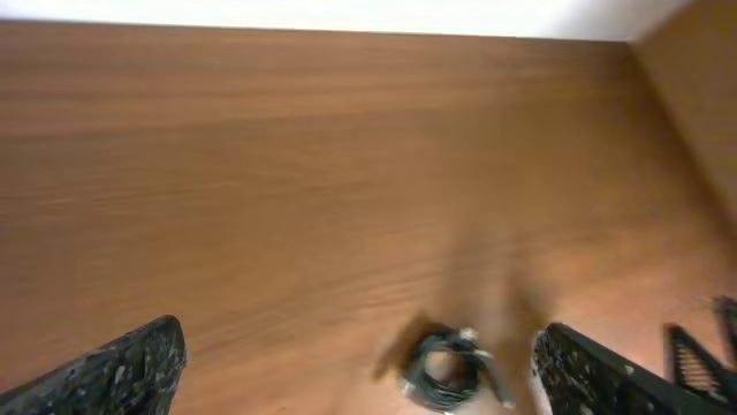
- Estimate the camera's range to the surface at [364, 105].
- around 54.7 cm
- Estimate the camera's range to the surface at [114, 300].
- around 35.9 cm
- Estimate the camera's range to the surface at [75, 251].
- around 36.2 cm
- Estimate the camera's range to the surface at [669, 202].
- around 72.0 cm
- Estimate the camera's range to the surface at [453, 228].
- around 52.3 cm
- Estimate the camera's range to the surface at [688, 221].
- around 71.7 cm
